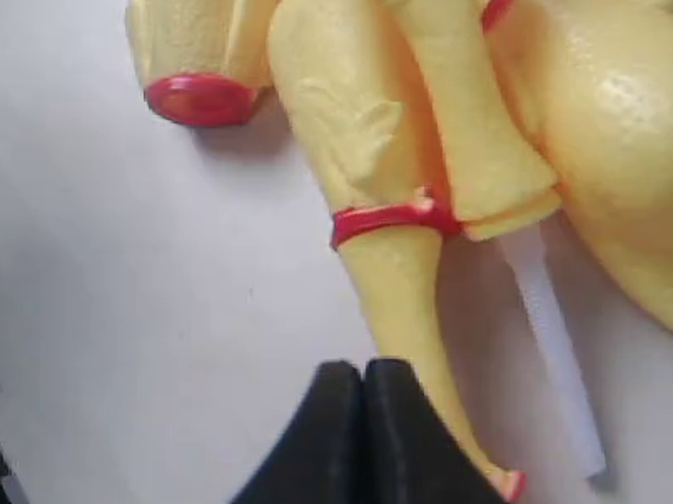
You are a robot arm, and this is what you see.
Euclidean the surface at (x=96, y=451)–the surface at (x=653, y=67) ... 29.0 cm
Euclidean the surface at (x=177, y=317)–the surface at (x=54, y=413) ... 7.3 cm
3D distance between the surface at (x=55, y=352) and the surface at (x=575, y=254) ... 25.0 cm
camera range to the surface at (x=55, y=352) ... 41.0 cm
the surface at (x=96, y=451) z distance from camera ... 38.9 cm
